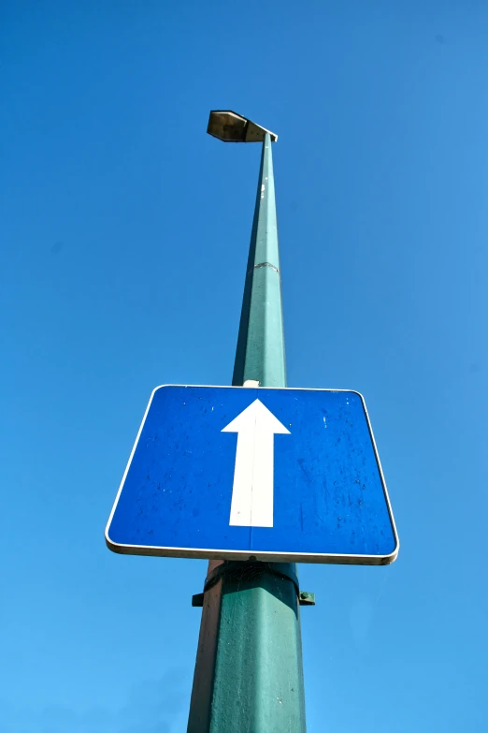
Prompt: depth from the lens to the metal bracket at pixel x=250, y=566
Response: 131 centimetres

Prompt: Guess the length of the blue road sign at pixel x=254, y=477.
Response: 58 centimetres

